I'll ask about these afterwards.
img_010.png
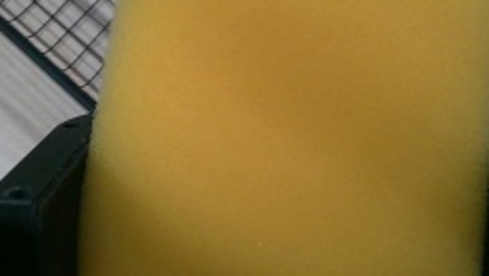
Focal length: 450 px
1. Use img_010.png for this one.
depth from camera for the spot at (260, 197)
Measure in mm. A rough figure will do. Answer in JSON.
{"estimate_mm": 69}
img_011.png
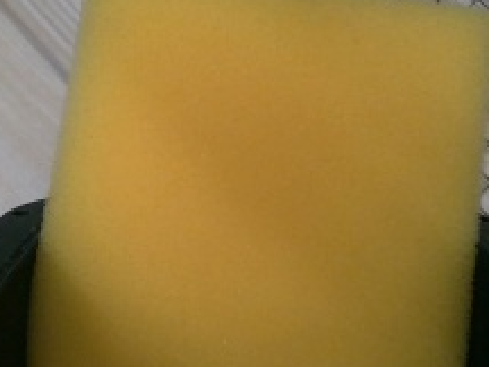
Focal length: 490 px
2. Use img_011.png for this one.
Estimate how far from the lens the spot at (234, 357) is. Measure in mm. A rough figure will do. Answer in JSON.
{"estimate_mm": 67}
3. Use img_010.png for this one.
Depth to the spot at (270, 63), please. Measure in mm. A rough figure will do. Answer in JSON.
{"estimate_mm": 69}
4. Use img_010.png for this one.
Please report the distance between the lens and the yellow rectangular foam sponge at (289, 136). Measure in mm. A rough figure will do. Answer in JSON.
{"estimate_mm": 69}
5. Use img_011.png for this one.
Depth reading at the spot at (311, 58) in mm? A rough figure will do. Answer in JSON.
{"estimate_mm": 71}
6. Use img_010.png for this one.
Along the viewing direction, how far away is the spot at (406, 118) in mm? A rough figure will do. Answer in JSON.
{"estimate_mm": 69}
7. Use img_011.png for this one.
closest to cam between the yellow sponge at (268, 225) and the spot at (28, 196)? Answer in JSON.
{"estimate": "yellow sponge at (268, 225)"}
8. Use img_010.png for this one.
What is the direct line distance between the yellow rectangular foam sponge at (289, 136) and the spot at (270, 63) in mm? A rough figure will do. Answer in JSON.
{"estimate_mm": 11}
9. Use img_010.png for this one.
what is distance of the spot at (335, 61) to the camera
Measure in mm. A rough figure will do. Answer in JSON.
{"estimate_mm": 69}
